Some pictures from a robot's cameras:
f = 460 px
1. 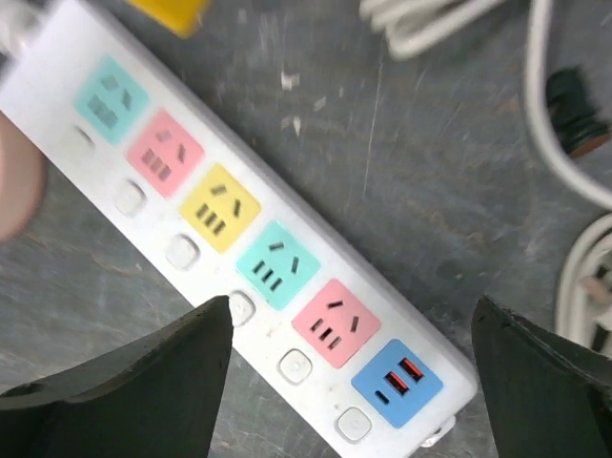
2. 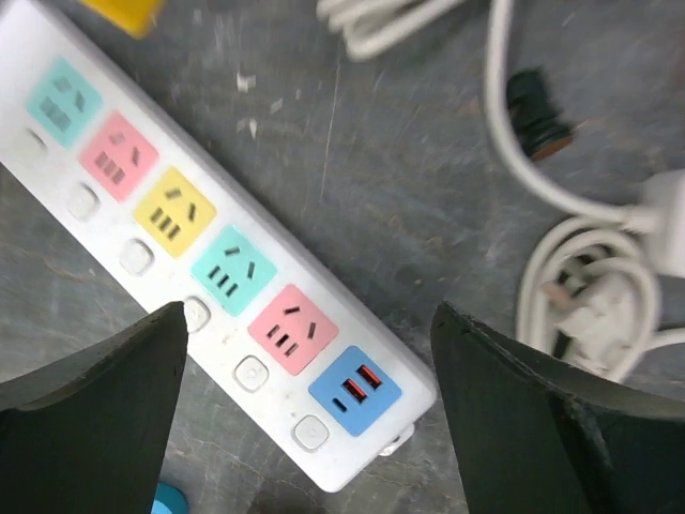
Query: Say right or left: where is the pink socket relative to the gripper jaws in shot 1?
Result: Left.
